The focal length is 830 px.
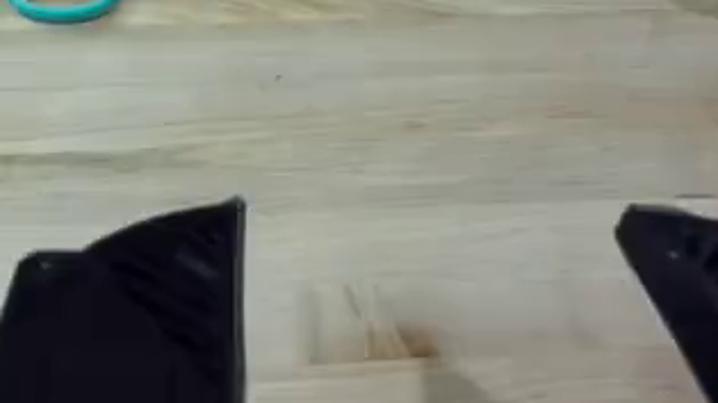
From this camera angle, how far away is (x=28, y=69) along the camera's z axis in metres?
0.514

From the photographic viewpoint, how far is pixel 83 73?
1.700 feet

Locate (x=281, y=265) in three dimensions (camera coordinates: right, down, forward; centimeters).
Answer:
(-4.6, 3.8, 49.2)

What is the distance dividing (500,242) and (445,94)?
10.4 centimetres

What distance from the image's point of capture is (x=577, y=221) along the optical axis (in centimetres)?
52.9

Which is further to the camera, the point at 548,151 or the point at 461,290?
the point at 548,151

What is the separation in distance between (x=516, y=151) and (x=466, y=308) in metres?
0.110

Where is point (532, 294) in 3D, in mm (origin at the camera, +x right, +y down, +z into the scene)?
(100, 54, 508)

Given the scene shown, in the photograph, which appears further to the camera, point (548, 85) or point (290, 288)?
point (548, 85)

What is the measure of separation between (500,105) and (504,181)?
0.053m

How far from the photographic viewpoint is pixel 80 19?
0.527 metres

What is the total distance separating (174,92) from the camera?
1.715 ft

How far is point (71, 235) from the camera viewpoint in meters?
0.478

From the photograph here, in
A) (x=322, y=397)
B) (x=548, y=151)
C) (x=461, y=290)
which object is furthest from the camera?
(x=548, y=151)

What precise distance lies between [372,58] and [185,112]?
130 mm

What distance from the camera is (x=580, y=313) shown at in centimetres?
50.8

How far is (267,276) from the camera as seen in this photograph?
488 millimetres

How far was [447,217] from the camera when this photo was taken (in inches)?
20.40

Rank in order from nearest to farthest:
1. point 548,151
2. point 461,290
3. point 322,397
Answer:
1. point 322,397
2. point 461,290
3. point 548,151

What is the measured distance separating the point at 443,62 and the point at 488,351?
19.0 centimetres

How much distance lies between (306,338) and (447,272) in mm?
94

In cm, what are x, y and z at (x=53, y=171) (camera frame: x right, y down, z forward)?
(-18.8, -1.8, 49.1)

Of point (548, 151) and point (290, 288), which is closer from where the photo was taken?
point (290, 288)
